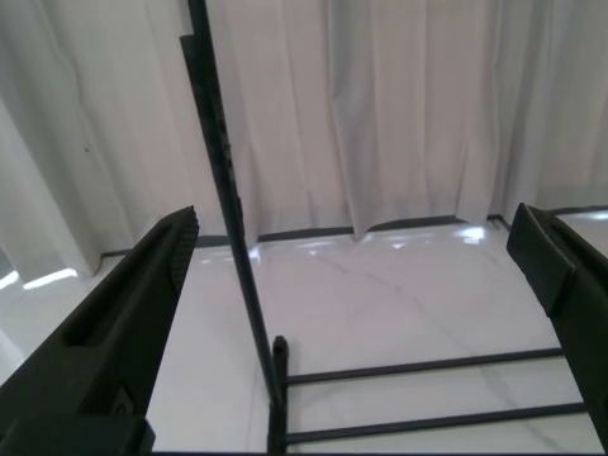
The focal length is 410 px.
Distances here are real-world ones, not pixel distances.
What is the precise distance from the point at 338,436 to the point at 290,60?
3.264 feet

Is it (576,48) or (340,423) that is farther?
(576,48)

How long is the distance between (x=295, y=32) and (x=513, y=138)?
2.431ft

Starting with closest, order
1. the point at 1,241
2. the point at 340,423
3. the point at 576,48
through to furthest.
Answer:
the point at 340,423
the point at 576,48
the point at 1,241

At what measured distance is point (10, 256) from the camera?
1.355m

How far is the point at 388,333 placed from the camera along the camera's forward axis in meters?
1.044

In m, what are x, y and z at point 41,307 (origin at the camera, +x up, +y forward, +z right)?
(-0.246, 1.289, -0.813)

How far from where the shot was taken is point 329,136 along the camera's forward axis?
131.3 cm

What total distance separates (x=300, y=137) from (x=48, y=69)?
745mm

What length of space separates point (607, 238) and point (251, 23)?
1.297 meters

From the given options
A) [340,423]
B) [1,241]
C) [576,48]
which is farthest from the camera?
[1,241]

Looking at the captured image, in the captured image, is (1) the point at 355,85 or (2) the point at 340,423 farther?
(1) the point at 355,85

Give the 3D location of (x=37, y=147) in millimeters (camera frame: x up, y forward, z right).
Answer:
(236, 1219, -778)

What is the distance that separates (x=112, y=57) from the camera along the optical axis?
1.184 metres

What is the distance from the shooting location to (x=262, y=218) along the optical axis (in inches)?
56.89

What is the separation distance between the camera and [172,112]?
4.053 ft

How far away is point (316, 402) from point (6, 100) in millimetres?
1132

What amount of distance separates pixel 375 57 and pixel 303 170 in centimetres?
41.8

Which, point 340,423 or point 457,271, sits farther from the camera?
point 457,271

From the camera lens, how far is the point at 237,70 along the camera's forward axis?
1208mm

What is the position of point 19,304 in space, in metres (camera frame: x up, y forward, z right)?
(-0.242, 1.310, -0.893)

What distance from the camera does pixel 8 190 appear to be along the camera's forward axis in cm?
127.7

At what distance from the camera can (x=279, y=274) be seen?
1315 mm
